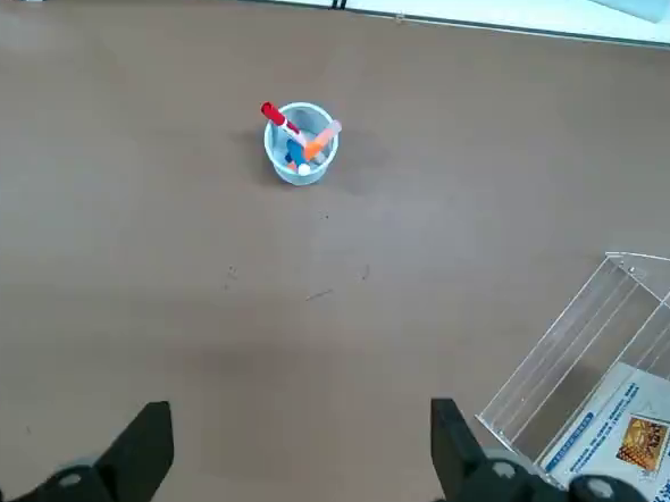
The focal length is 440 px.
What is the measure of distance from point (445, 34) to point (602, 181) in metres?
0.320

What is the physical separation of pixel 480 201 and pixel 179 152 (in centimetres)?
44.3

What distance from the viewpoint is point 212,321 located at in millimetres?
625

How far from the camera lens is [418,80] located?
64.5 centimetres

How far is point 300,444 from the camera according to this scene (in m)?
0.629

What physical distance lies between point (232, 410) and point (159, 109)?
444 millimetres

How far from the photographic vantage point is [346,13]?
64.1cm

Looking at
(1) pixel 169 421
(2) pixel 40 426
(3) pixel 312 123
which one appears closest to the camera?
(1) pixel 169 421

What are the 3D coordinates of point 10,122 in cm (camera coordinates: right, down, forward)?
(-46.2, -18.4, 61.5)

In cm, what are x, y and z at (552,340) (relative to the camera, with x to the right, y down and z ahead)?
(32.0, 13.1, 64.9)

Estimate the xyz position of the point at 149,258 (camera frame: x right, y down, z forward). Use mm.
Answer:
(-265, 10, 622)

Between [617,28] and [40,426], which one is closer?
[40,426]

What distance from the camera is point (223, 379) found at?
0.625 metres

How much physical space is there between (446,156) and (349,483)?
49.5 centimetres

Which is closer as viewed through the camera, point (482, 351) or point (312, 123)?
point (312, 123)

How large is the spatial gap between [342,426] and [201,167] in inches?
16.69

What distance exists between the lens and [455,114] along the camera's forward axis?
647mm

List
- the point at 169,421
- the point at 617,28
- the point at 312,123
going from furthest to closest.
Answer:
the point at 617,28, the point at 312,123, the point at 169,421

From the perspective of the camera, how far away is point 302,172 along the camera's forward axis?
0.519 meters

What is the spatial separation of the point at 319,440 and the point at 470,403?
225 millimetres

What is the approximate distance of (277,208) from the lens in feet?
2.074

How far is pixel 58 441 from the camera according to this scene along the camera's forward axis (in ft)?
2.010

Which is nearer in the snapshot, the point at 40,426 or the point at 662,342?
the point at 40,426
